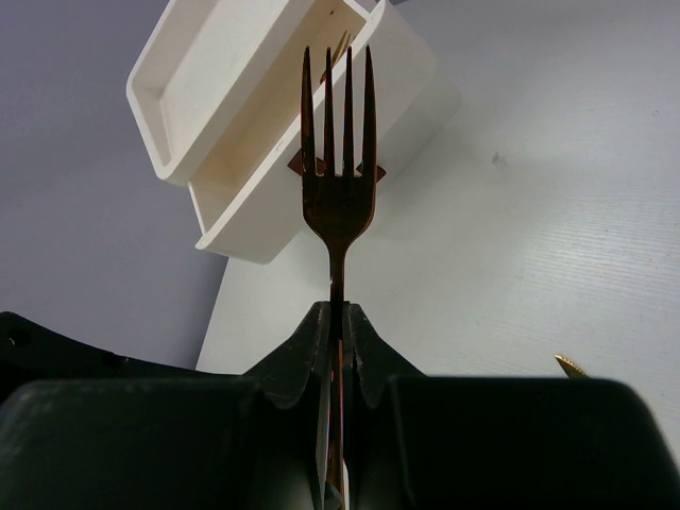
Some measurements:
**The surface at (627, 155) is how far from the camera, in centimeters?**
36.9 centimeters

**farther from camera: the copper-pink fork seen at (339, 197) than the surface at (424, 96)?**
no

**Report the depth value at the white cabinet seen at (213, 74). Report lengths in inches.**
17.4 inches

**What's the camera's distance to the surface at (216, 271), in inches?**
32.2 inches

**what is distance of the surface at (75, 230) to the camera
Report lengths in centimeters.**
64.3 centimeters

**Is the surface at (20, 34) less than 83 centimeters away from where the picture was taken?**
yes

